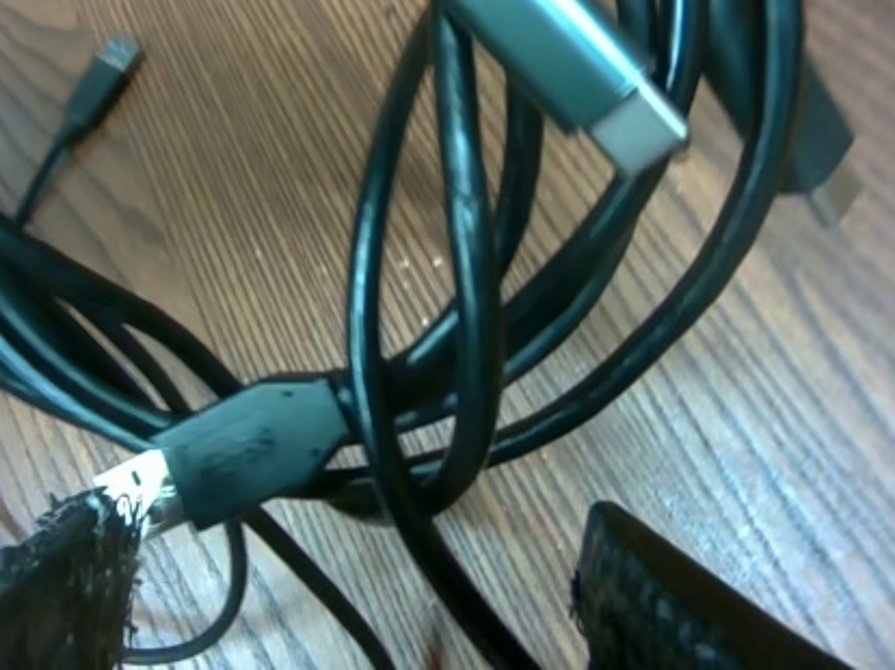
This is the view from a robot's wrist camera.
**Question:** Quick one: tapping the plug sleeve @ [256, 441] to move it farther from the silver-shelled plug @ [567, 42]. left or right side, as seen in the image?
**Answer:** Right.

**Question:** Tracing a straight line with your finger from the silver-shelled plug @ [567, 42] toward the plug sleeve @ [256, 441], do you move right or left?
**Answer:** Left.

**Question:** If the picture were flipped upside down, would the silver-shelled plug @ [567, 42] be below the plug sleeve @ [256, 441]?
**Answer:** Yes.

